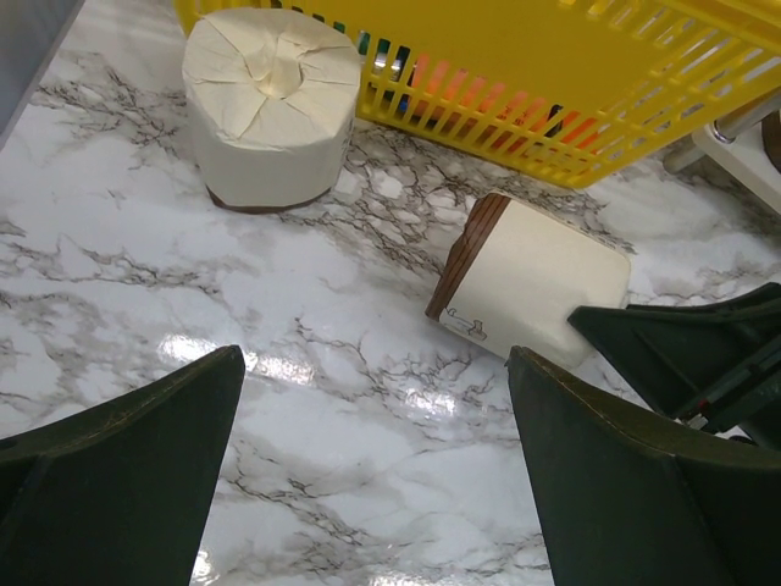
Input: How far in front of the tool tip does the yellow basket seen at [635, 73] sit along the gripper's axis, ignoring sideways offset? A rough figure will do. Reply in plain English.
Output: Measured along the approach axis, the fingertips are short of the yellow basket seen at [635, 73] by 229mm.
Input: How far to the left or right of where the gripper is pointing is the yellow basket seen at [635, 73]? A rough figure will do. Reply in plain English.
Output: Seen from the wrist camera, the yellow basket seen at [635, 73] is offset from the fingertips by 164mm to the right.
